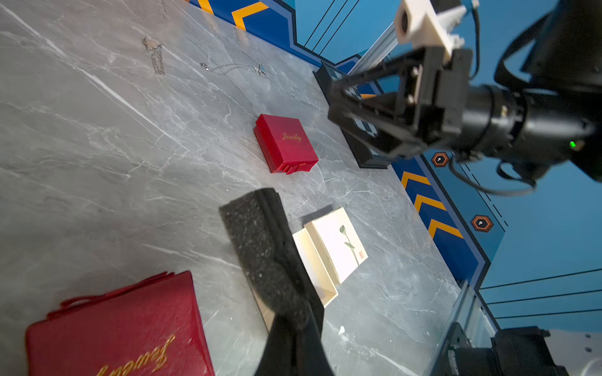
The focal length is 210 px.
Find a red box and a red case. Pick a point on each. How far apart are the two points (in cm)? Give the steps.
Red box: at (285, 144), depth ≈ 32.4 cm
Red case: at (134, 329), depth ≈ 13.8 cm
Gap across the image ≈ 17.3 cm
Depth gap = 32.4 - 13.8 = 18.6 cm
Total distance = √(gap across the image² + depth gap²) = √(17.3² + 18.6²) = 25.4 cm
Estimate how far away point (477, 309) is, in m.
0.560
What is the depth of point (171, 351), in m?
0.144
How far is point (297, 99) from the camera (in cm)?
49.1
